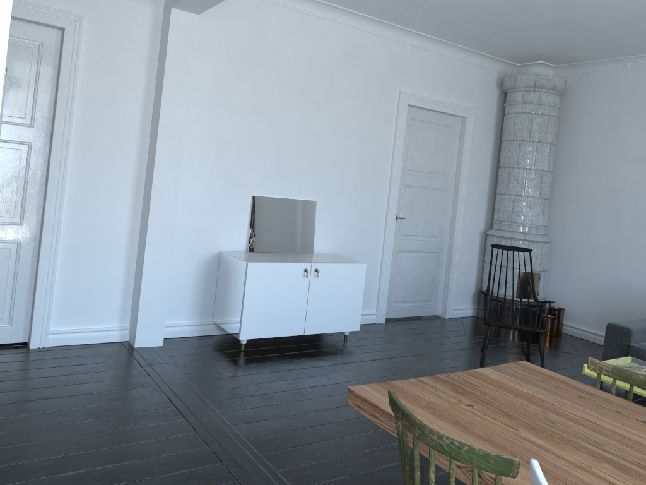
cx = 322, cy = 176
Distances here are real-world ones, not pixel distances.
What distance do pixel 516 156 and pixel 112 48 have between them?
4452 mm

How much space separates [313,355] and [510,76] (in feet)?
13.0

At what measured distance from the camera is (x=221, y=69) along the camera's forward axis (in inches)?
188

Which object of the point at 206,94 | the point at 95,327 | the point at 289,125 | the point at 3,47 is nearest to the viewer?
the point at 3,47

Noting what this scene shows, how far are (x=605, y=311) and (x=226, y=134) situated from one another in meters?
4.45

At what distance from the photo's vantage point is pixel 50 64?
4.09 m

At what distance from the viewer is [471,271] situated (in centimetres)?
669

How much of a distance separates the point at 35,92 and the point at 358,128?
2.93 m

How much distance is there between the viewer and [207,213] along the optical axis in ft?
15.7

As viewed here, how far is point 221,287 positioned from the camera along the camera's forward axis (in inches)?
187

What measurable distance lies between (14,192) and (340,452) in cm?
288

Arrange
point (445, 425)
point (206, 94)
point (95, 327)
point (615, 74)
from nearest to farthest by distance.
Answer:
1. point (445, 425)
2. point (95, 327)
3. point (206, 94)
4. point (615, 74)

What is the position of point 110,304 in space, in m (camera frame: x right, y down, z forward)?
(-1.67, 1.01, 4.37)

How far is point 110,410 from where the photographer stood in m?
3.19

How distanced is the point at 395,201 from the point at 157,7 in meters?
3.04

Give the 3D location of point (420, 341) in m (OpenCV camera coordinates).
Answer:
(0.94, 1.59, 5.36)

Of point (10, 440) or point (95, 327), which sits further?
point (95, 327)

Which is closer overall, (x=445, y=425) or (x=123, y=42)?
(x=445, y=425)

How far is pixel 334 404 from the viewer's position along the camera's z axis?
3.62 metres

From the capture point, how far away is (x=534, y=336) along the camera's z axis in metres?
6.04

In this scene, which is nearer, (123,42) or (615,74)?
(123,42)

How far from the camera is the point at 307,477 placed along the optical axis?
270cm

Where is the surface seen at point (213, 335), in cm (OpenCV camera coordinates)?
(-95, 139, 484)
